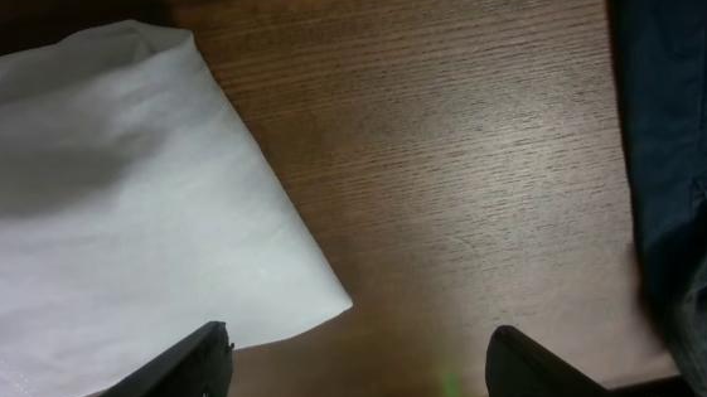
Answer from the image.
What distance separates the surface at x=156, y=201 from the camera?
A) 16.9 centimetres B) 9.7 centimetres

A

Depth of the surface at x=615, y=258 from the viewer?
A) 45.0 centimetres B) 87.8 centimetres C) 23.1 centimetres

C

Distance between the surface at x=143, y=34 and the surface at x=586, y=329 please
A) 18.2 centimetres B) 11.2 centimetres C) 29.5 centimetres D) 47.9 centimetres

C

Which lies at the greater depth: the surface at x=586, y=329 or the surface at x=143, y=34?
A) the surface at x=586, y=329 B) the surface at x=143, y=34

A

